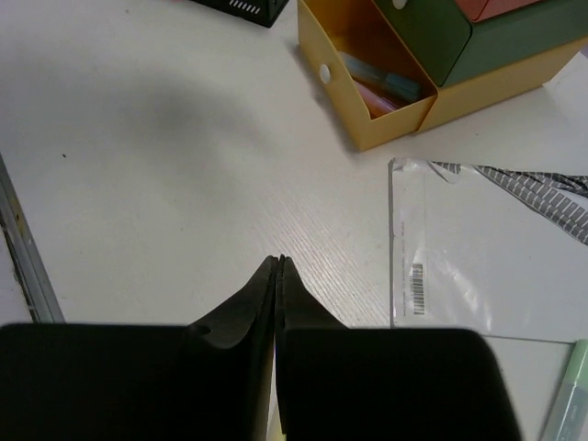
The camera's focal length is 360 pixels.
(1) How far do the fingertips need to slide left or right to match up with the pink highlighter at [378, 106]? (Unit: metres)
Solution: 0.101 right
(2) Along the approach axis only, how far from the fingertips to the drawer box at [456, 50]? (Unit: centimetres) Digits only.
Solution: 23.4
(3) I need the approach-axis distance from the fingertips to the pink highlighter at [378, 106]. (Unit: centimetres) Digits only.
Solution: 28.4
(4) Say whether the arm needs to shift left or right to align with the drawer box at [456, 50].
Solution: right
